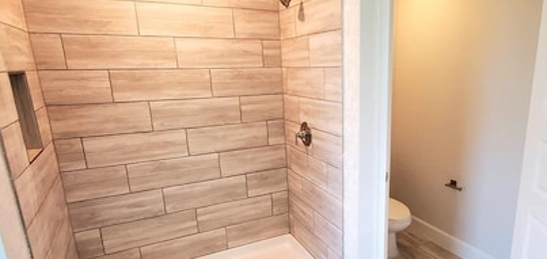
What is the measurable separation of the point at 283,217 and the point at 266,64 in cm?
125

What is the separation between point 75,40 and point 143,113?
524 mm

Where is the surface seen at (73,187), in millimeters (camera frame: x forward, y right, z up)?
(2267, -1194, -369)

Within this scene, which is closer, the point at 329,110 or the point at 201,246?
the point at 329,110

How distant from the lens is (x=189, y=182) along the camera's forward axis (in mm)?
2484

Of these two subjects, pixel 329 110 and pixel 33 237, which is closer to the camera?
pixel 33 237

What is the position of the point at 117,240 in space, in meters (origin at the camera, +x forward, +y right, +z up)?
(2.41, -1.02, -0.76)

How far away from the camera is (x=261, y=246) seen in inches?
107

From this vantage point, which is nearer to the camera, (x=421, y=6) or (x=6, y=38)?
(x=6, y=38)

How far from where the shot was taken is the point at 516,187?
198 centimetres

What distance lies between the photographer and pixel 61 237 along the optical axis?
1.99m

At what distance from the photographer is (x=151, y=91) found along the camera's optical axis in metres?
2.30

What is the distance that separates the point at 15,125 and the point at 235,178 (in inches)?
52.6

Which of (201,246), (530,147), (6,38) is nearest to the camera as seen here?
(530,147)

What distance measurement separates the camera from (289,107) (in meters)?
2.53

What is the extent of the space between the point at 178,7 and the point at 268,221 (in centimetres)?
168

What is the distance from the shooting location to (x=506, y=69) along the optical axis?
1942 mm

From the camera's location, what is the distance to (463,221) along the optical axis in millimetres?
2374

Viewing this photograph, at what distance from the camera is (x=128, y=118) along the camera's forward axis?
7.52ft

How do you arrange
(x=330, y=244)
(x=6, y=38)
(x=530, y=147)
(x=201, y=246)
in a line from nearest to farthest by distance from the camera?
(x=530, y=147) < (x=6, y=38) < (x=330, y=244) < (x=201, y=246)

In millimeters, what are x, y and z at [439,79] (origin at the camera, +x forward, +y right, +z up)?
(2427, 1285, 388)

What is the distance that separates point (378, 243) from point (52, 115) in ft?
6.62

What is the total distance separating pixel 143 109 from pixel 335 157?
4.15 ft
